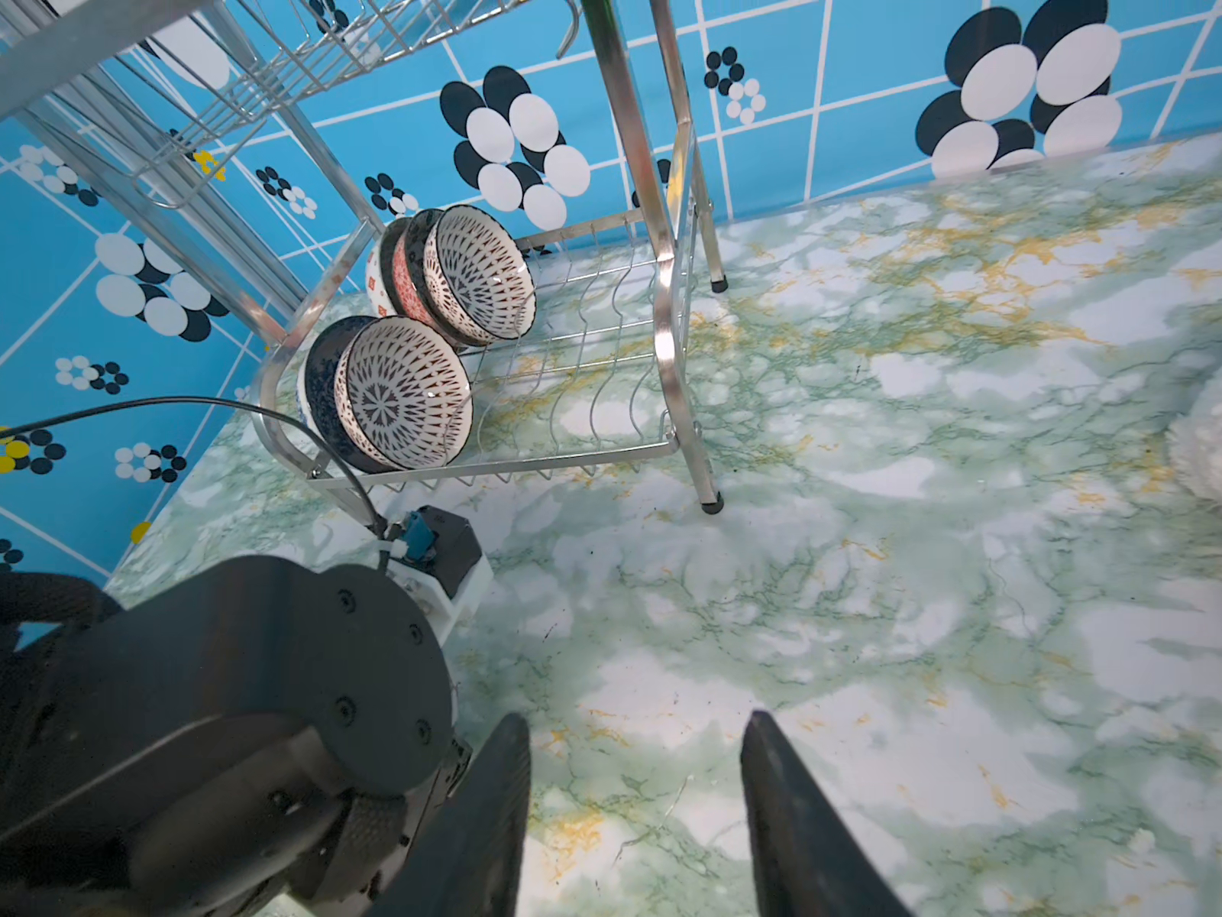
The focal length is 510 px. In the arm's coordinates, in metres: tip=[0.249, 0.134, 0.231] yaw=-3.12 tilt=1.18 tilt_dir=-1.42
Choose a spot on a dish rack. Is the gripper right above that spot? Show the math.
Dish rack: at (580, 393)
Where the gripper would land: (755, 846)
Error right in the picture ≈ -0.112 m
Error up in the picture ≈ 0.329 m
Picture right, in the arm's axes = (cos(yaw), sin(yaw)) = (cos(-3.12), sin(-3.12)) = (-1.000, -0.022)
Picture up, in the arm's axes = (-sin(yaw), cos(yaw)) = (0.022, -1.000)
Move = error right · picture right + error up · picture up = -0.112 · (-1.000, -0.022) + 0.329 · (0.022, -1.000) = (0.119, -0.327) m
Target = tip + move = (0.249, 0.134) + (0.119, -0.327) = (0.368, -0.193) m
Distance to move = √(0.119² + (-0.327)²) = 0.348 m
Lined up (within 0.02 m)? 0.348 ≥ 0.02, so no
